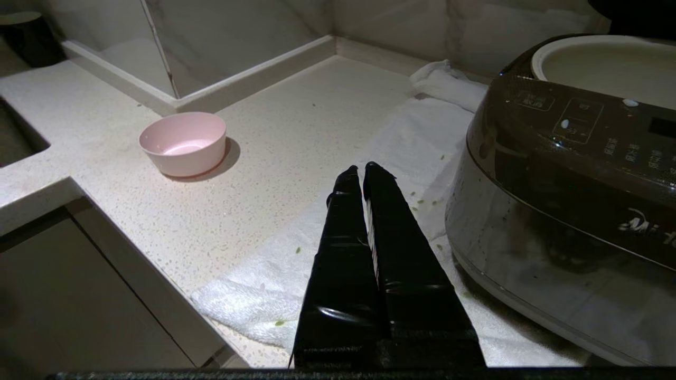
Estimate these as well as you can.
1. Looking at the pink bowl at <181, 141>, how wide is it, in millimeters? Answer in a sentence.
The breadth of the pink bowl at <181, 141> is about 121 millimeters.
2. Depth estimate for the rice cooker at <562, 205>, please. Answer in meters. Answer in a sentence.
In this image, the depth of the rice cooker at <562, 205> is roughly 0.203 meters.
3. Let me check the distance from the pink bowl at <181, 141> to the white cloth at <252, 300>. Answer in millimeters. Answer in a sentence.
The Euclidean distance from the pink bowl at <181, 141> to the white cloth at <252, 300> measures 320 millimeters.
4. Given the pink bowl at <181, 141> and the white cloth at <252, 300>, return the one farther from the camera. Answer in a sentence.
Between the pink bowl at <181, 141> and the white cloth at <252, 300>, the more distant from the lens is the pink bowl.
